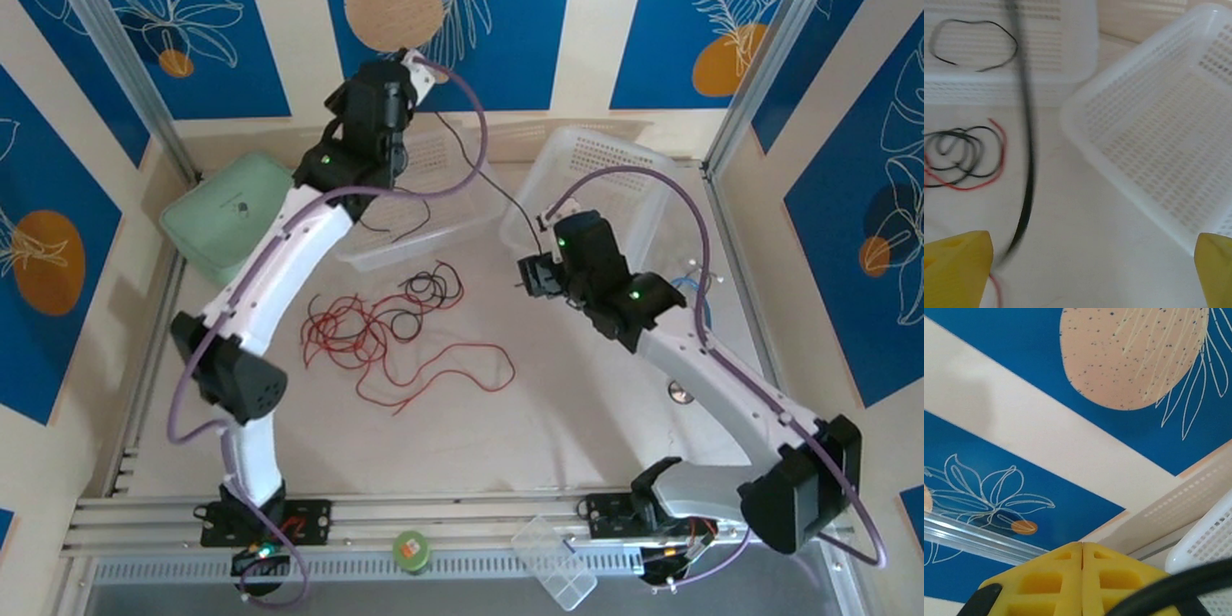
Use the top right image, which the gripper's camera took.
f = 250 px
<question>how far is pixel (1009, 56) from pixel (1113, 278) in real life
[cm]</question>
<answer>38.3 cm</answer>
<question>Tell me how far into the scene pixel (1194, 233) sits, measured from the camera. [cm]</question>
<answer>32.1 cm</answer>
<question>What's the camera's distance to pixel (938, 289) in cm?</question>
<answer>6.6 cm</answer>
<question>How much distance lies between pixel (1149, 138) and pixel (927, 126), point to point in cm?</question>
<answer>33.0 cm</answer>
<question>Is it pixel (1113, 278) or pixel (1078, 22) that's closer to the camera?</question>
<answer>Pixel (1113, 278)</answer>
<question>Is pixel (1009, 56) nearer to the camera than pixel (1149, 138), or the other way round?</question>
<answer>Pixel (1149, 138)</answer>
<question>Depth estimate for pixel (927, 126), please. [cm]</question>
<answer>38.0 cm</answer>
<question>what's the real distance pixel (1078, 22) to pixel (938, 289)
[cm]</question>
<answer>41.2 cm</answer>
